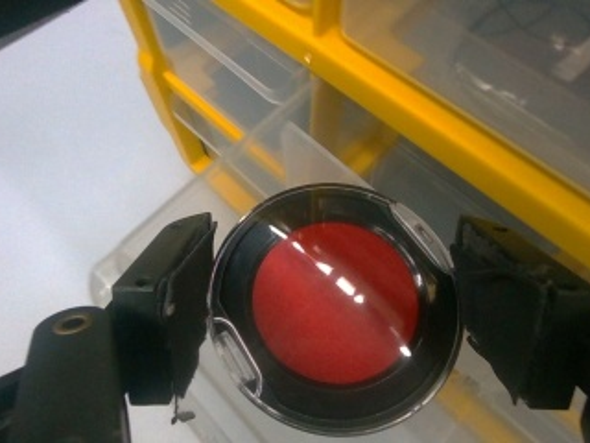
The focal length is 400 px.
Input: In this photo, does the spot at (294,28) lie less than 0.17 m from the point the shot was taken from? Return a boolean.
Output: true
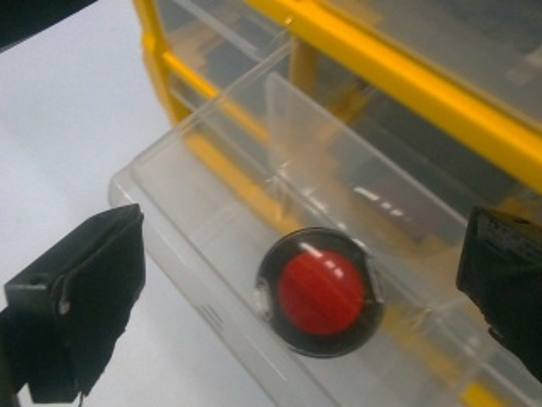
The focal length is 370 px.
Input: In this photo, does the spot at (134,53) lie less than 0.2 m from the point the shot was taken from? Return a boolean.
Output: false
